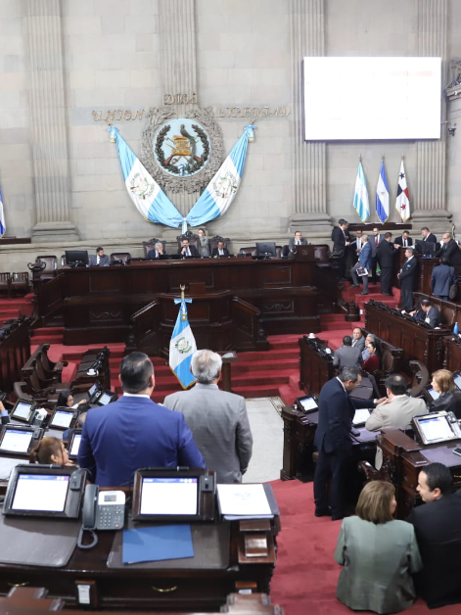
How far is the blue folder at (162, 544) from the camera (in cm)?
289.8
